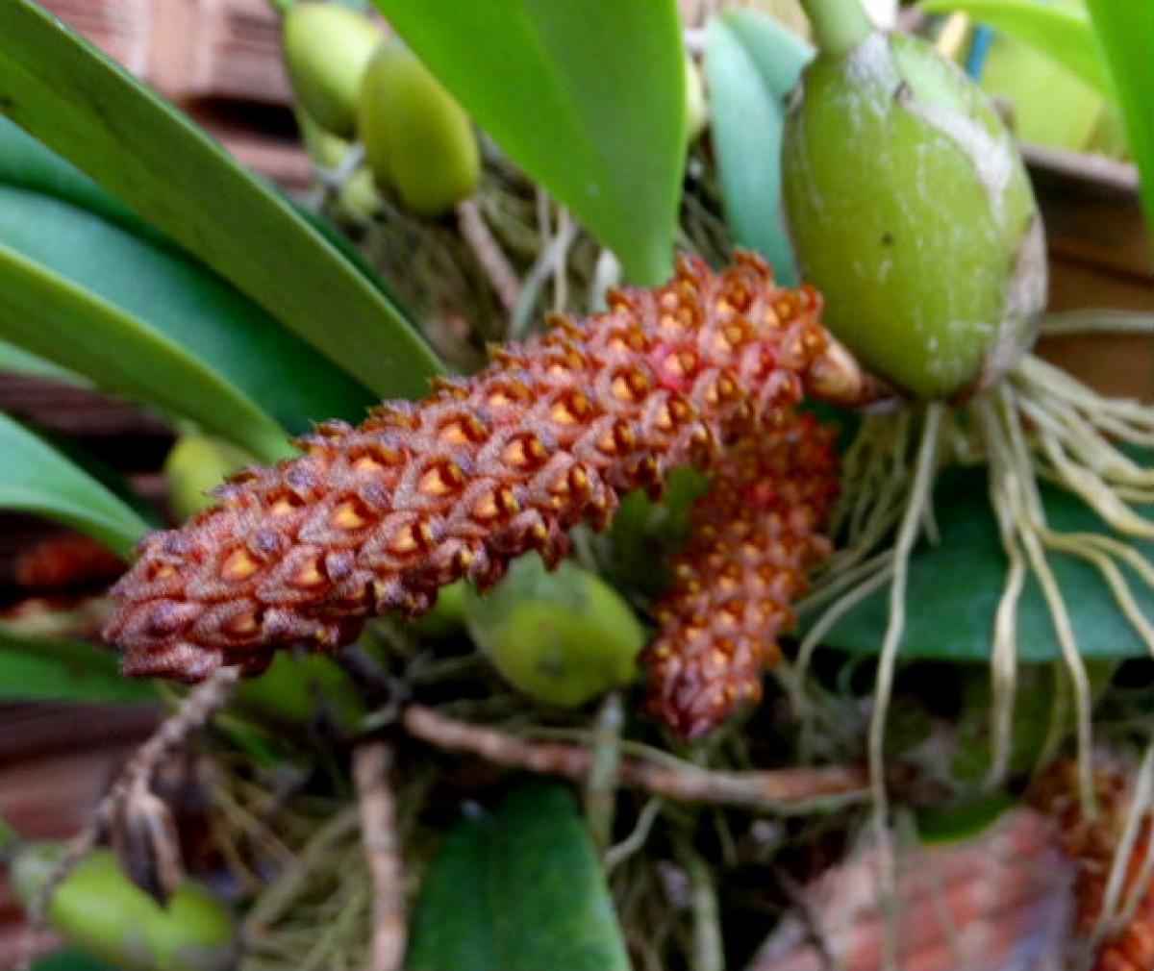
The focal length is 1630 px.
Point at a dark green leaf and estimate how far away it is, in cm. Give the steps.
Location: (754, 126)
Endpoints: (746, 11), (784, 283)
Apparent size = √((784 − 746)² + (283 − 11)²) = 275 px
Physical size ≈ 3.3 cm
Distance from the camera = focal length × physical size ÷ apparent size = 1630 × 3.3 ÷ 275 = 19.6 cm
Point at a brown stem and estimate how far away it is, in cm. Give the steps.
Location: (640, 770)
Endpoints: (405, 729), (859, 798)
Apparent size = √((859 − 405)² + (798 − 729)²) = 459 px
Physical size ≈ 4.9 cm
Distance from the camera = focal length × physical size ÷ apparent size = 1630 × 4.9 ÷ 459 = 17.4 cm
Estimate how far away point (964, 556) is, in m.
0.178
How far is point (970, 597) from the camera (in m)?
0.172
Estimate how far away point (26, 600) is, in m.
0.233
